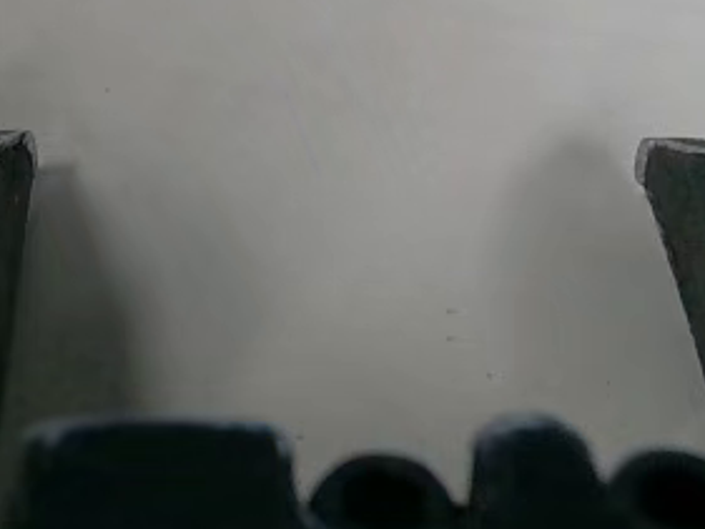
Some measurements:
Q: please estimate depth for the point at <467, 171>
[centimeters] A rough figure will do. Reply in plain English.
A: The depth of the point at <467, 171> is 11 cm.
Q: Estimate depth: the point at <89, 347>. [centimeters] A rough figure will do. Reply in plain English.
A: The point at <89, 347> has a depth from the camera of 10 cm.
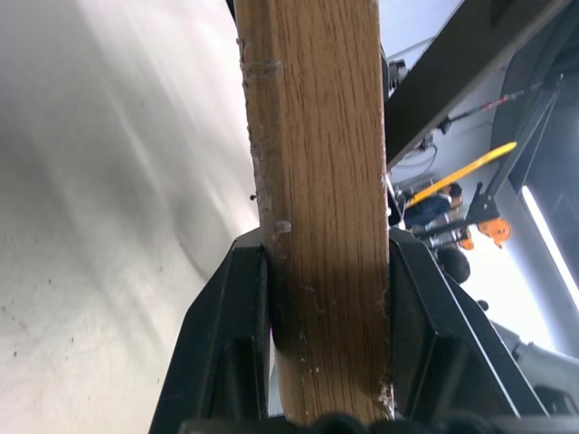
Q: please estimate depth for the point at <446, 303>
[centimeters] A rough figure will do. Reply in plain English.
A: The depth of the point at <446, 303> is 6 cm.
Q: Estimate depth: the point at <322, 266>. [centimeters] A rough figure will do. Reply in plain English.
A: The point at <322, 266> has a depth from the camera of 7 cm.
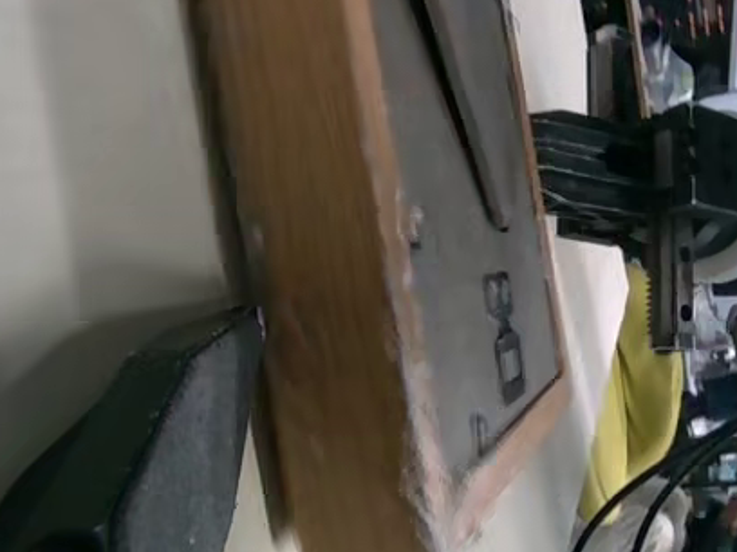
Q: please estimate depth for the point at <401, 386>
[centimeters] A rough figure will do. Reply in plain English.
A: The depth of the point at <401, 386> is 9 cm.
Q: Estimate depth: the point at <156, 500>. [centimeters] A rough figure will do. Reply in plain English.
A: The point at <156, 500> has a depth from the camera of 7 cm.
